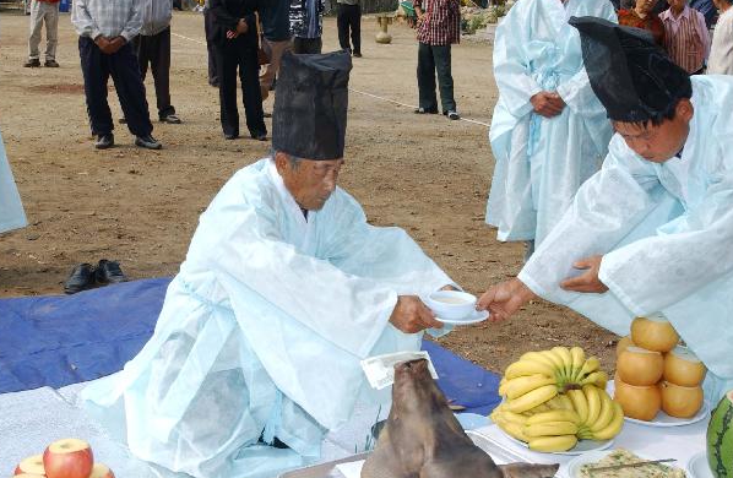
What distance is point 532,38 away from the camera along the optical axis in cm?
627

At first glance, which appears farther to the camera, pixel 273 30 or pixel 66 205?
pixel 273 30

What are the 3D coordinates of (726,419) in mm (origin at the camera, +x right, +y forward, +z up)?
(850, 2497, -427)

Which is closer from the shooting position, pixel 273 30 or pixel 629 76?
pixel 629 76

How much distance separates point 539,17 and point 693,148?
129 inches

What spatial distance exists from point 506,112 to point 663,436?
370 centimetres

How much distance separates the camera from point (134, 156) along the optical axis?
402 inches

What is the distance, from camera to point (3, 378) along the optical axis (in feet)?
15.5

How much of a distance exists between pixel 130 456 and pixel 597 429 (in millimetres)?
1834

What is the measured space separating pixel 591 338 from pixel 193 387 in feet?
9.91

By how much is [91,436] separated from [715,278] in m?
2.39

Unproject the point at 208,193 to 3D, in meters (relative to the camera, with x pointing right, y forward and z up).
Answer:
(-1.30, 8.77, 0.38)

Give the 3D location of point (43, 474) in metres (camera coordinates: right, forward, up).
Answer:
(-0.64, 2.10, -0.46)

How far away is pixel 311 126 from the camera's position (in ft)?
10.1

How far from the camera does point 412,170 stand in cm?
1000

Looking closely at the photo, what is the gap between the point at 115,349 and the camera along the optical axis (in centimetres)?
511

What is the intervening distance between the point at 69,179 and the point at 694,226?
708 cm

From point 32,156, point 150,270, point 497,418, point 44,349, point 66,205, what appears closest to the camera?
point 497,418

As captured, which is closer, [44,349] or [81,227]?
[44,349]

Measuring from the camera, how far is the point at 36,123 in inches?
467

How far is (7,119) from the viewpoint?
1208 cm

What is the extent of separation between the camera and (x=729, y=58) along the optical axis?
11.4 metres

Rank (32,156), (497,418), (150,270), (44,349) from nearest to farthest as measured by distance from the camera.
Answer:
1. (497,418)
2. (44,349)
3. (150,270)
4. (32,156)
